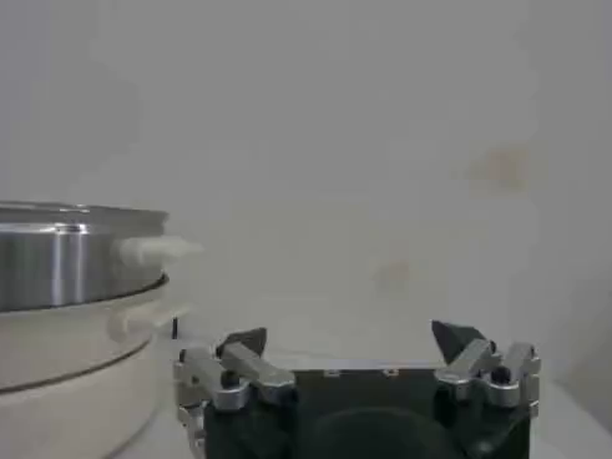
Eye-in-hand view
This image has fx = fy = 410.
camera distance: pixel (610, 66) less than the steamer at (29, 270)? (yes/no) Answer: no
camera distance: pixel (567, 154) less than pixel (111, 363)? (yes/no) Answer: no
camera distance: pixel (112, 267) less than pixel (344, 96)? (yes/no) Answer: yes
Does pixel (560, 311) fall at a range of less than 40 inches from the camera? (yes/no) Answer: yes
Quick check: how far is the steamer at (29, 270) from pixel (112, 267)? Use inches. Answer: 2.3
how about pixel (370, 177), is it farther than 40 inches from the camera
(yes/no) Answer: no
